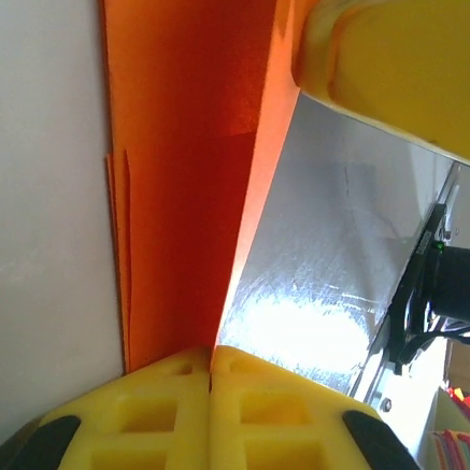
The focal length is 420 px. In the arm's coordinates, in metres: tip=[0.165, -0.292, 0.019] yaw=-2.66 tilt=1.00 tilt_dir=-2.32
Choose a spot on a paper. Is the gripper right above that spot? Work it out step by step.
Paper: at (182, 169)
Spot straight below the gripper: (181, 358)
Gap right in the image ≈ -0.009 m
Gap up in the image ≈ 0.044 m
Image right, in the arm's axes = (cos(yaw), sin(yaw)) = (cos(-2.66), sin(-2.66)) = (-0.886, -0.463)
Image up, in the arm's axes = (-sin(yaw), cos(yaw)) = (0.463, -0.886)
Move = gap right * image right + gap up * image up = -0.009 * (-0.886, -0.463) + 0.044 * (0.463, -0.886) = (0.028, -0.035) m
Target = tip + move = (0.165, -0.292) + (0.028, -0.035) = (0.193, -0.327) m
Length of the move = sqrt(0.028^2 + (-0.035)^2) = 0.045 m
Lined up (within 0.02 m)? 0.045 >= 0.02, so no
